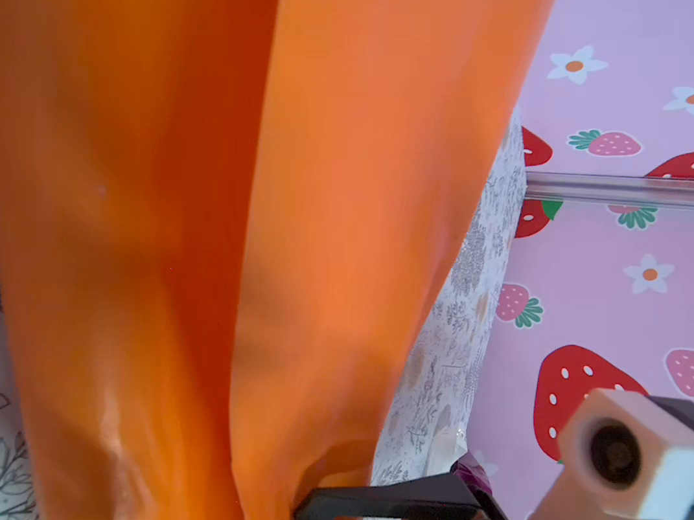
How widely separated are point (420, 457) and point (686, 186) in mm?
586

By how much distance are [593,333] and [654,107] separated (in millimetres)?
313

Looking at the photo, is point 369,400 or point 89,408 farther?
point 369,400

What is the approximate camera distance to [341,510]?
0.16 metres

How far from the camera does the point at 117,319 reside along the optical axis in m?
0.10

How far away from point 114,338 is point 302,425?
79 millimetres

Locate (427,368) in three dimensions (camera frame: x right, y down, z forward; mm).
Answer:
(75, 102, 421)

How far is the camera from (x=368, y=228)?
0.15 meters

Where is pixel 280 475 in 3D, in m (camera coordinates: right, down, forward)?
(-0.025, 0.074, 0.148)

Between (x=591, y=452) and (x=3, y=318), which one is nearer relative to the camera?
(x=3, y=318)

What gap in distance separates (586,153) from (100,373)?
775 millimetres

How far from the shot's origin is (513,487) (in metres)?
0.70

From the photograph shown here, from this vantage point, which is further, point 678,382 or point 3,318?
point 678,382

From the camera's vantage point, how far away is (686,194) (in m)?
0.72

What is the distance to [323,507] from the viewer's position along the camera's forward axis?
0.522 ft

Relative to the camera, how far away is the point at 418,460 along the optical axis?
1.478ft

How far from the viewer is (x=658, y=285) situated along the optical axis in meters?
0.71

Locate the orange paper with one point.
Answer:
(243, 313)
